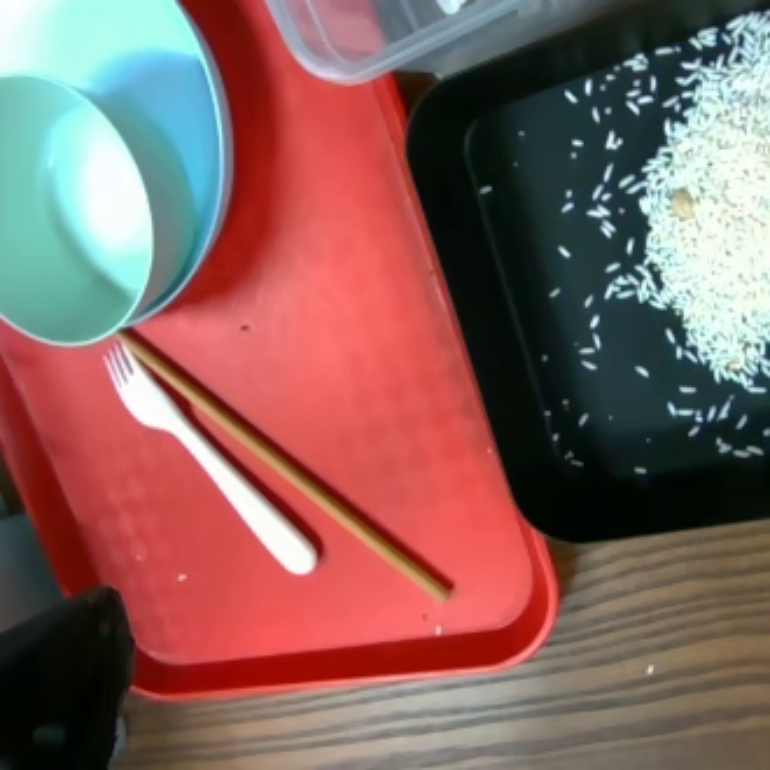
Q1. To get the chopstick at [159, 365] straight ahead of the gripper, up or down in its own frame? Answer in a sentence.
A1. The gripper should go down.

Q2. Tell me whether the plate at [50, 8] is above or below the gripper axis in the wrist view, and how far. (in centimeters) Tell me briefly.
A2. 7.1 cm up in the tool frame.

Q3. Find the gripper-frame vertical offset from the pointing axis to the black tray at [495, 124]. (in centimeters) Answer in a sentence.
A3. The gripper should go 2.6 cm up.

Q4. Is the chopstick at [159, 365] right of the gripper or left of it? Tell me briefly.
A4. Left, that's it.

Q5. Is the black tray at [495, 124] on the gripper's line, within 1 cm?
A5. No

